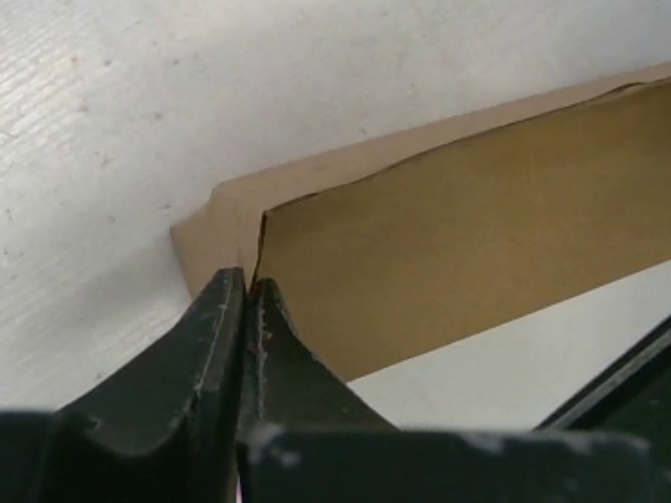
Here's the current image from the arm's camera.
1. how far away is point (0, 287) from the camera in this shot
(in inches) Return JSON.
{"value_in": 9.1}
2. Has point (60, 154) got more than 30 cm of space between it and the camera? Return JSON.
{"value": false}
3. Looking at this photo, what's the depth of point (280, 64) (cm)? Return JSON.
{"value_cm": 25.6}
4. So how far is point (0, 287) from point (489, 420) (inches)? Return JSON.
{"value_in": 7.9}
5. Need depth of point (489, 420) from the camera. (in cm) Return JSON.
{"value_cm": 30.5}
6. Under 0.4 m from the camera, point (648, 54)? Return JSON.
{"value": true}
